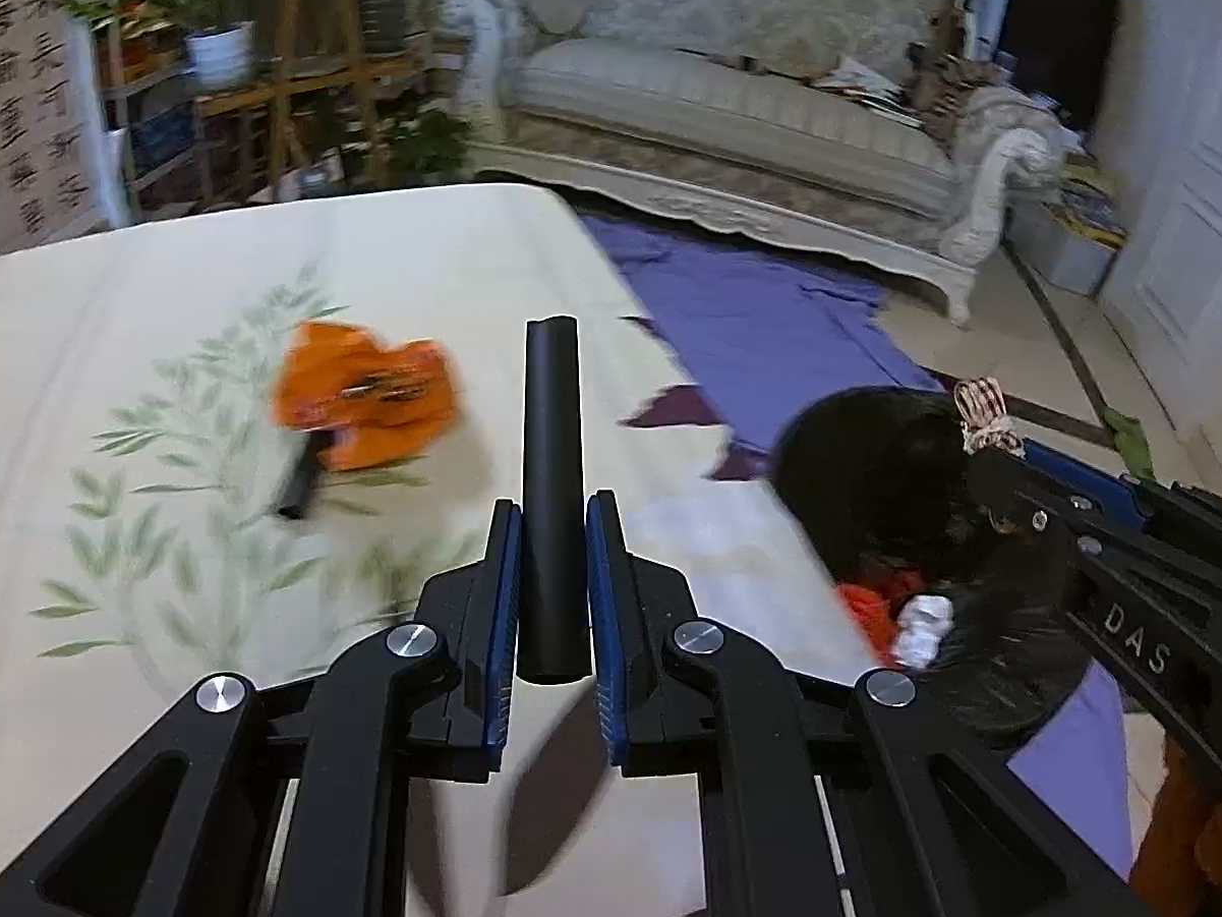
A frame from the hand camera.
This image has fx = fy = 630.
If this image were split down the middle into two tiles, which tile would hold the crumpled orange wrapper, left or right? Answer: left
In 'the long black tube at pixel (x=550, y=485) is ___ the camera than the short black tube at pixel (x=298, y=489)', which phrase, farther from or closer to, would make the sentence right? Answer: closer to
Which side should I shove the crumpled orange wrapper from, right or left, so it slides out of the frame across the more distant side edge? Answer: left
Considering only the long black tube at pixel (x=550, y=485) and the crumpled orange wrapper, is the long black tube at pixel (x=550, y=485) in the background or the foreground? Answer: the foreground
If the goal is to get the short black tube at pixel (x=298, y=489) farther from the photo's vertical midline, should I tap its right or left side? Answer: right
